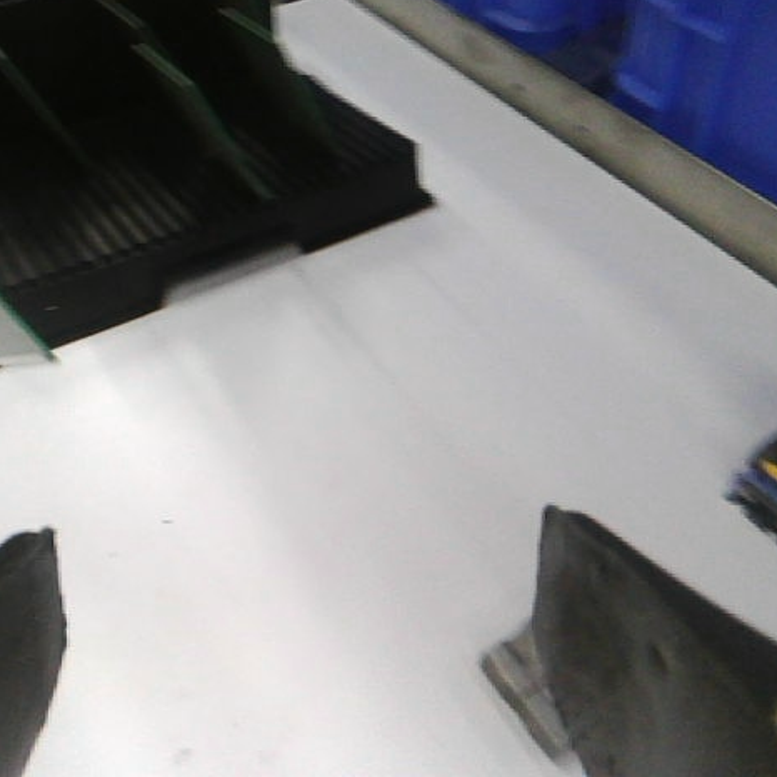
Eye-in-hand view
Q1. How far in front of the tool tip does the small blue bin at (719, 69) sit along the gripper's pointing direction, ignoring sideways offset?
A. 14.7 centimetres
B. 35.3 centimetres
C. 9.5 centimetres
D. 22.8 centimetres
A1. B

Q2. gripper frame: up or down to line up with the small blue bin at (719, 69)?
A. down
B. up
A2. B

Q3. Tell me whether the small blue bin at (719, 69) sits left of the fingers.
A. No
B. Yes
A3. A

